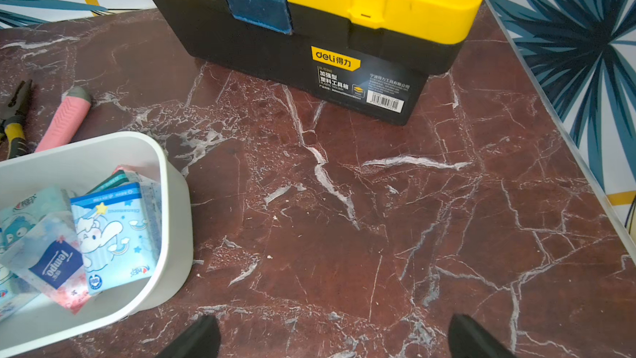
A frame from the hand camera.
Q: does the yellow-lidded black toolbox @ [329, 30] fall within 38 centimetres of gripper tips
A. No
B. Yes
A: B
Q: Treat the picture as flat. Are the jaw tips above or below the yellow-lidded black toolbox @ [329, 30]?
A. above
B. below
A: B
